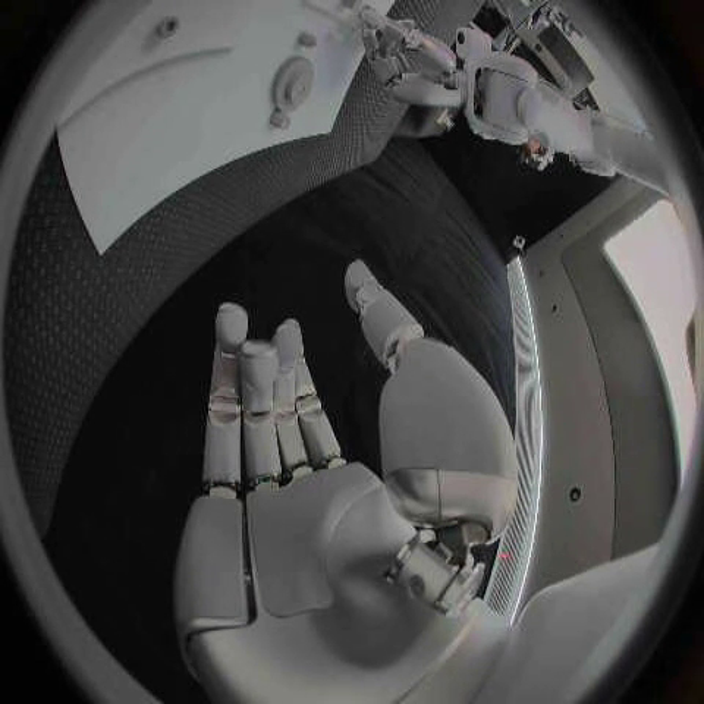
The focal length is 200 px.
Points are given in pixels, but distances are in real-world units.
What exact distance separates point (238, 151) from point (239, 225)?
120 mm

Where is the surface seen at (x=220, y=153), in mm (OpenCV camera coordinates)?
(-140, -176, 151)

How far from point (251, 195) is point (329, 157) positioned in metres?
0.228

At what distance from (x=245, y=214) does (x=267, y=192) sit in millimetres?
51

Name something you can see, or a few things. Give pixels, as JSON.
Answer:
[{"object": "board", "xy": [162, 134]}]

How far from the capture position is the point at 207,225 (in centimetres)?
21.1

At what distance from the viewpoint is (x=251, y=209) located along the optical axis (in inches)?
10.94

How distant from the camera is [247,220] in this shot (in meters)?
0.289

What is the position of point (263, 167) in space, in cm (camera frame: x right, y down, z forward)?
(-12.4, -21.9, 23.2)

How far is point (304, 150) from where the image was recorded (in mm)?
282

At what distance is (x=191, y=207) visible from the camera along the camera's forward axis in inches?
6.58

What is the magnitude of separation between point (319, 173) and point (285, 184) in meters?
0.122

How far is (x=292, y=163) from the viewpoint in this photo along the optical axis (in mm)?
284

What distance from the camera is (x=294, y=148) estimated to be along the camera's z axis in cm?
25.7

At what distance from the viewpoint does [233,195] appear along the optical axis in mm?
221
